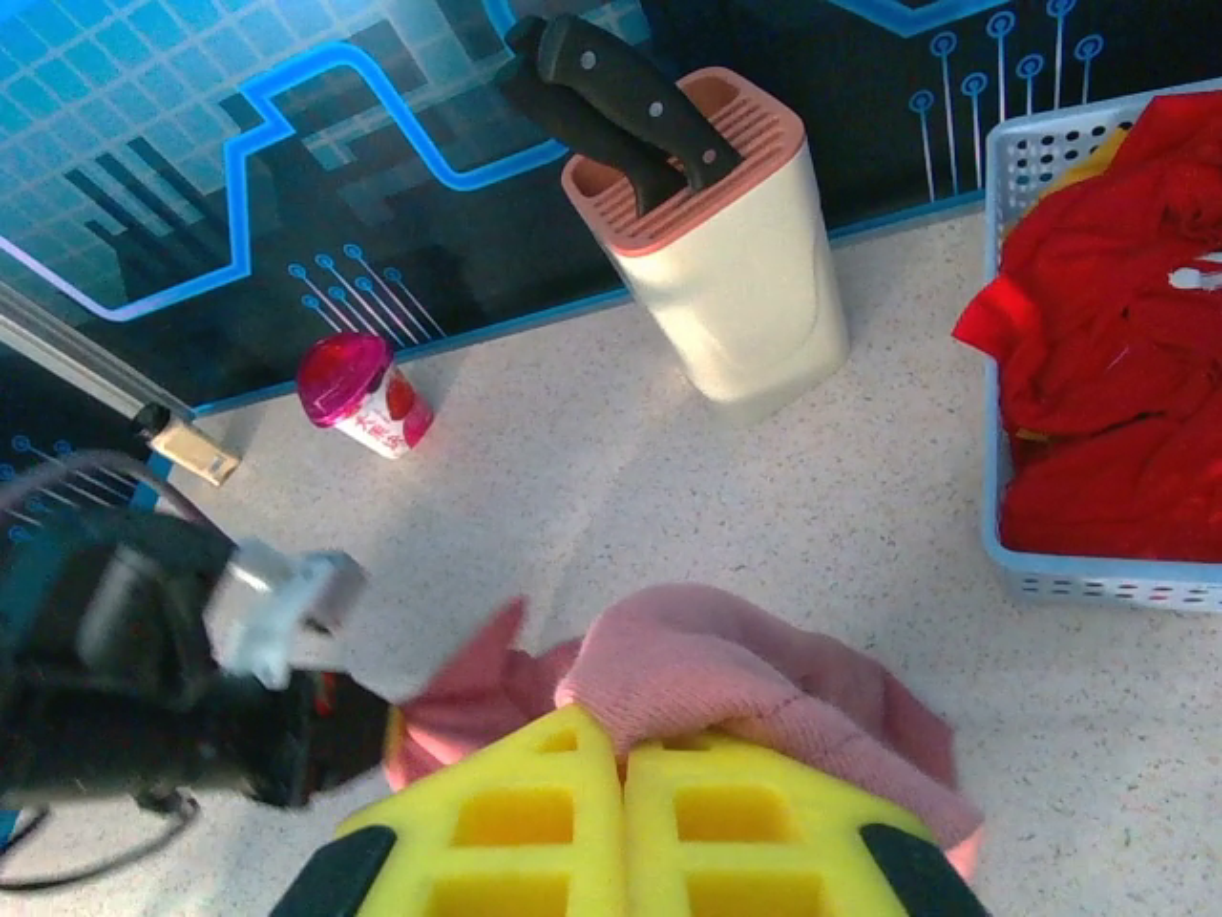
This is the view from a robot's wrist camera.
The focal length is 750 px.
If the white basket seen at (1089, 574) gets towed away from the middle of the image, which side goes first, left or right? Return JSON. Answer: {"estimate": "right"}
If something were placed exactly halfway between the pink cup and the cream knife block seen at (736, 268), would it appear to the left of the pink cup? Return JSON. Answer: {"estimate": "no"}
